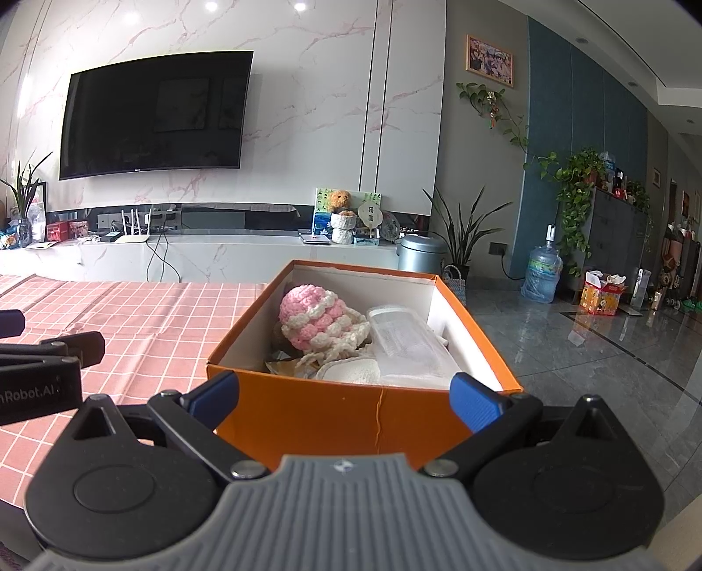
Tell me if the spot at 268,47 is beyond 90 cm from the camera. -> Yes.
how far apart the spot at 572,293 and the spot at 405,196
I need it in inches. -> 63.3 in.
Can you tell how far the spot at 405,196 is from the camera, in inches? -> 77.2 in.
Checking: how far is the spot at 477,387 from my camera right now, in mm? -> 109 mm.
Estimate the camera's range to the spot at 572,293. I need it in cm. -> 221.9 cm.
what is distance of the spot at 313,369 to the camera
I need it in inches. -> 12.4 in.
